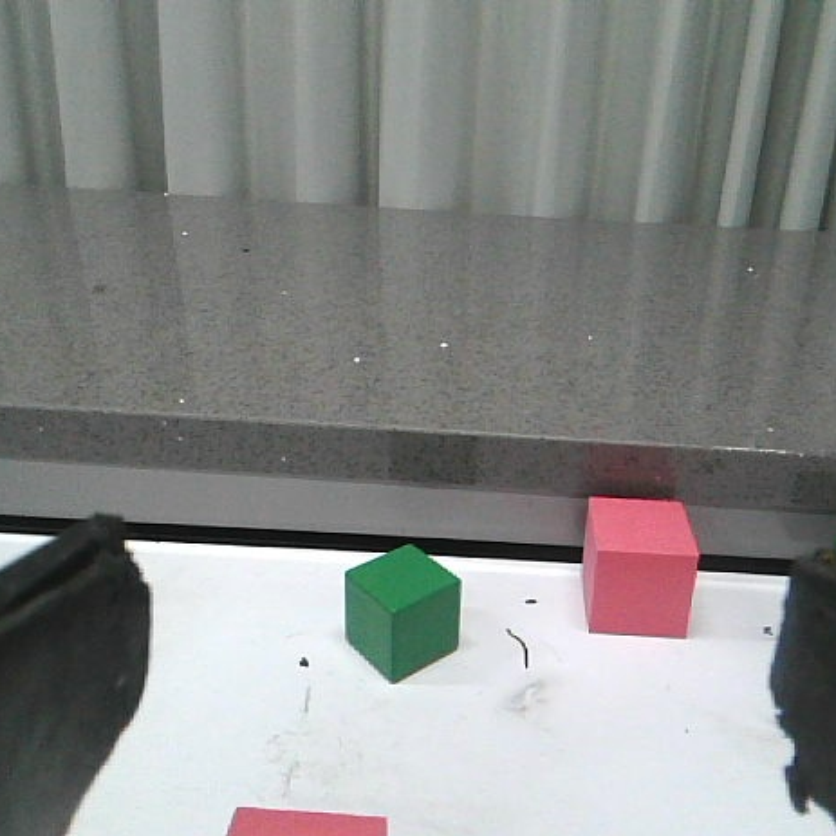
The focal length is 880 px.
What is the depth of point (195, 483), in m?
0.59
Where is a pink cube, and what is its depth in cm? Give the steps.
Location: (640, 549)
Edges: (636, 635), (643, 501)
Size in the image = sqrt((643 - 636)^2 + (635 - 501)^2) = 134 px
Real size ≈ 8.0 cm
Distance = focal length * real size / size in the image = 880 * 8.0 / 134 = 52.5 cm
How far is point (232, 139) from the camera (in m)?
1.12
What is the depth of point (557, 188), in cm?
113.3
